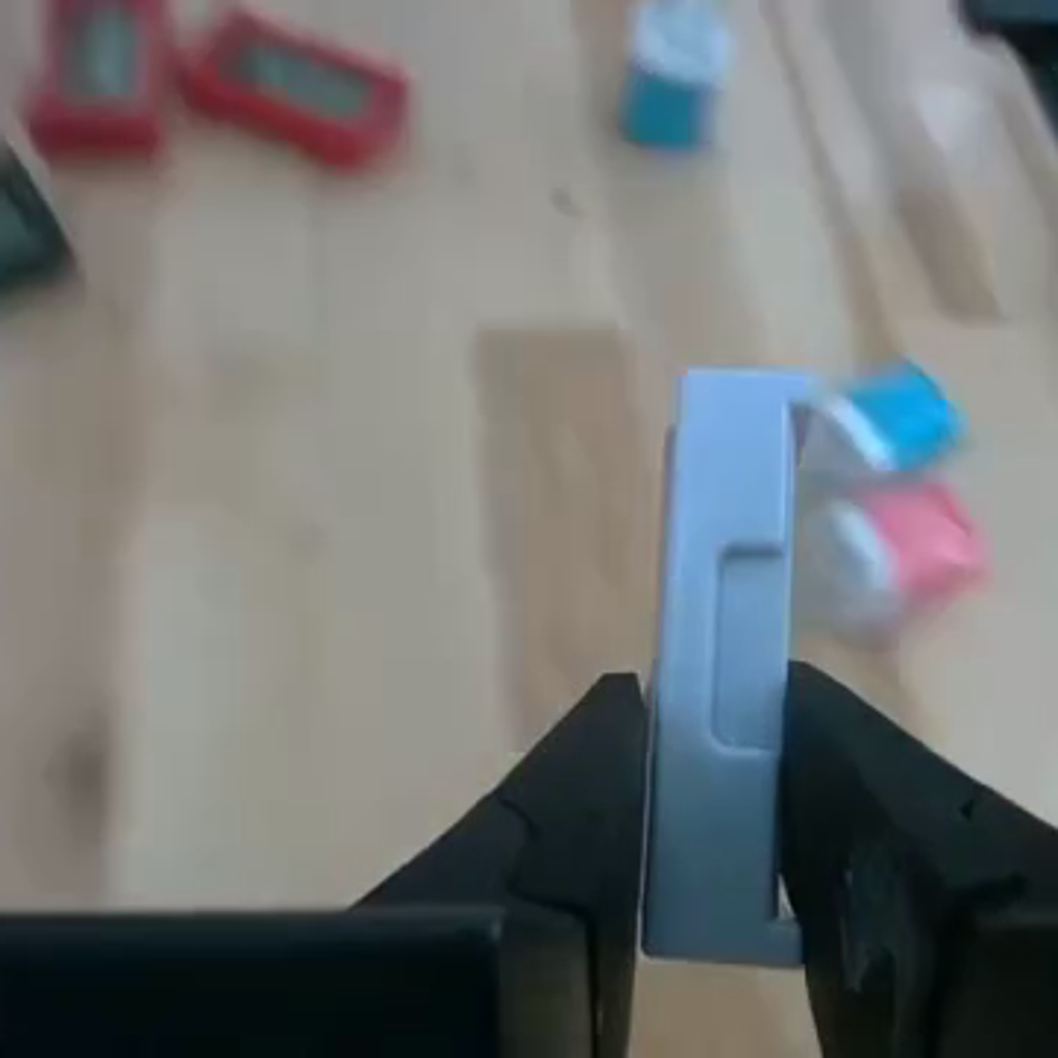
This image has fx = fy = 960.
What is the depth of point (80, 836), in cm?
20.2
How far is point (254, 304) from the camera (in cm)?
26.9
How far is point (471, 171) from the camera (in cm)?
30.5
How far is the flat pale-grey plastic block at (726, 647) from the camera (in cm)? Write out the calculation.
Physical span ~ 6.1 cm
Opposite edges: (719, 963), (734, 370)
Span in the image = sqrt((734 - 719)**2 + (963 - 370)**2) = 593 px
Distance from the camera = focal length * physical span / span in the image = 960 * 6.1 / 593 = 9.9 cm
